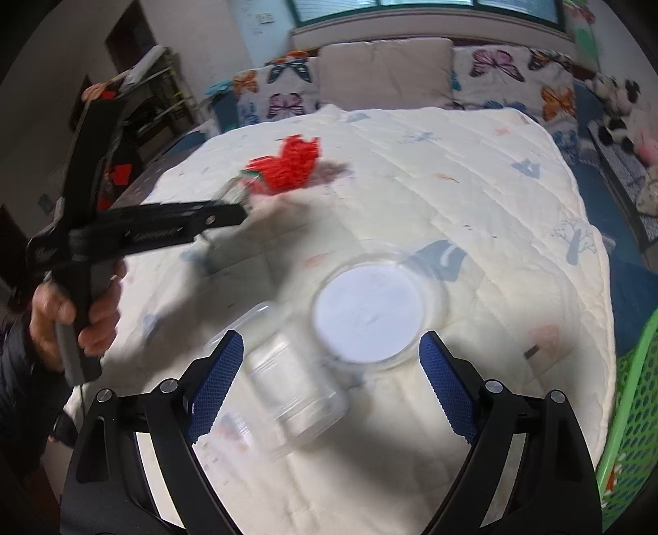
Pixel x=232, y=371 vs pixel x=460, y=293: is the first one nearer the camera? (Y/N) Y
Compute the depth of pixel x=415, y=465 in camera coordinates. roughly 10.0 centimeters
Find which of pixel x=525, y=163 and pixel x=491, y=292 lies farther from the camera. pixel x=525, y=163
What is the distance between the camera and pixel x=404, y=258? roughly 18.6 centimeters
